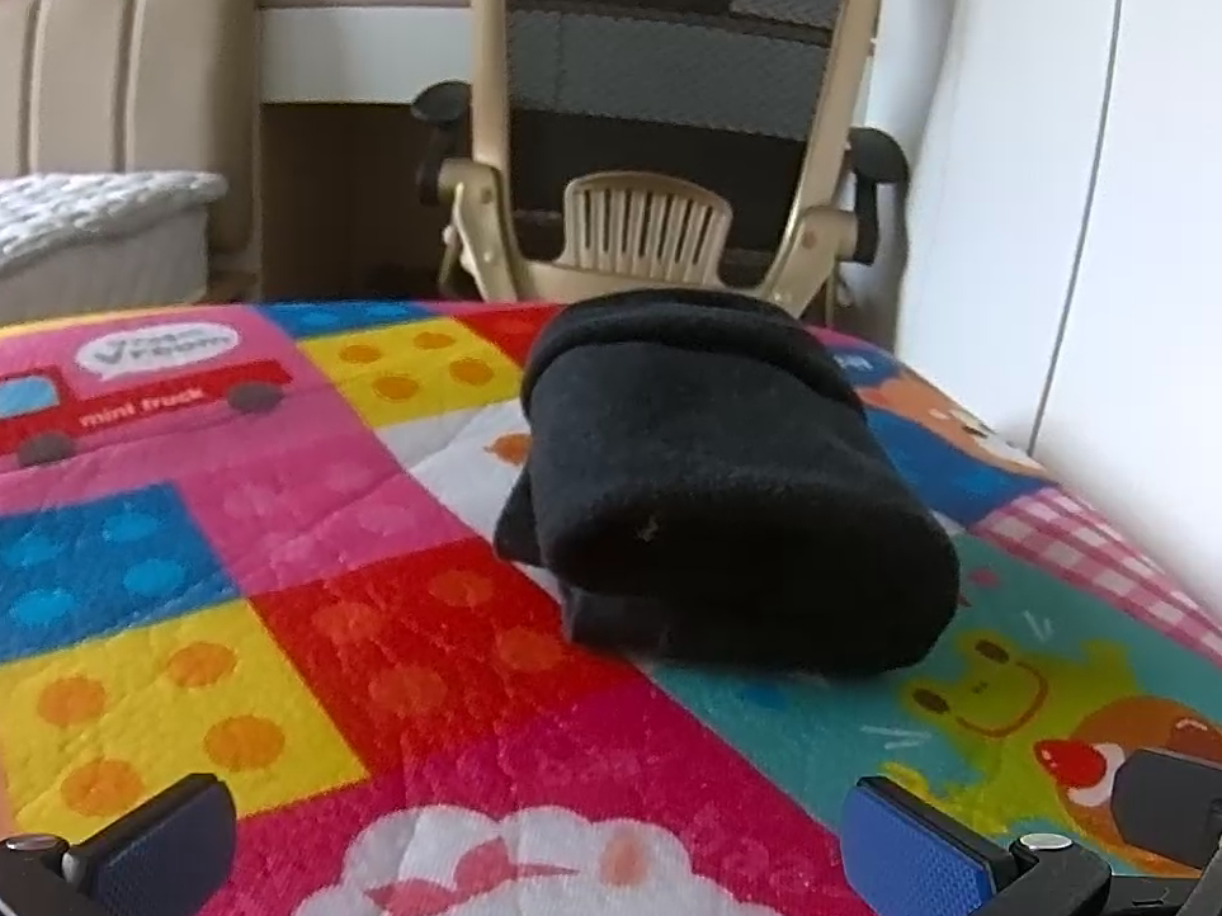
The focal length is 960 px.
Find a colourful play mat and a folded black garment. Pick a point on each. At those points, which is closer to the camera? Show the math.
Colourful play mat: pixel (305, 631), depth ~ 30.3 cm
Folded black garment: pixel (723, 504), depth ~ 27.0 cm
Compare the depths: 27.0 < 30.3
Closer: folded black garment
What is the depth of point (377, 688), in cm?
28.2
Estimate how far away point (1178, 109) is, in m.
0.465
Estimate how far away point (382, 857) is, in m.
0.226
